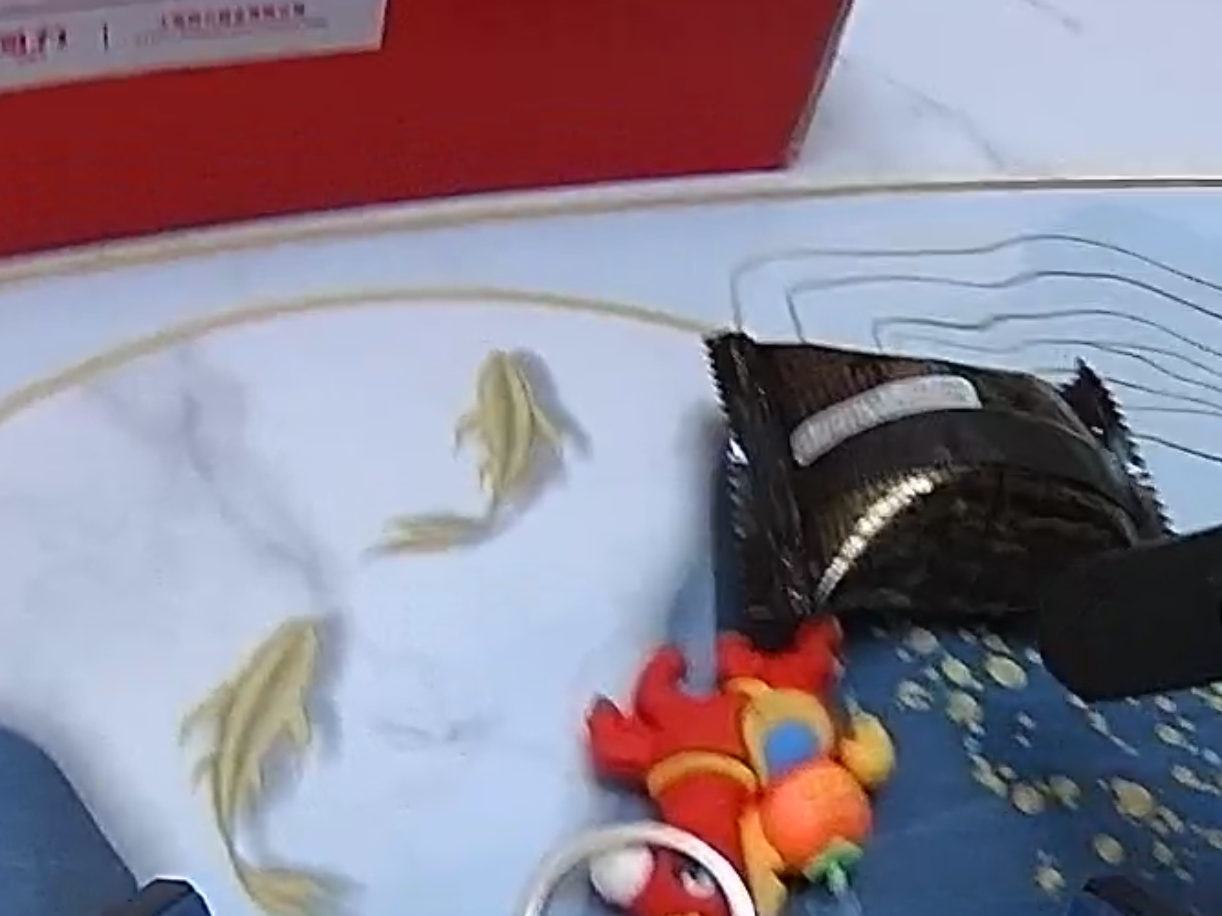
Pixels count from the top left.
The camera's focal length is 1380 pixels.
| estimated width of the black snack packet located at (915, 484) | 42 mm. |
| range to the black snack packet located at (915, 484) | 196 mm. |
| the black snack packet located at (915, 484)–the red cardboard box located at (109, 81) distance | 148 mm. |
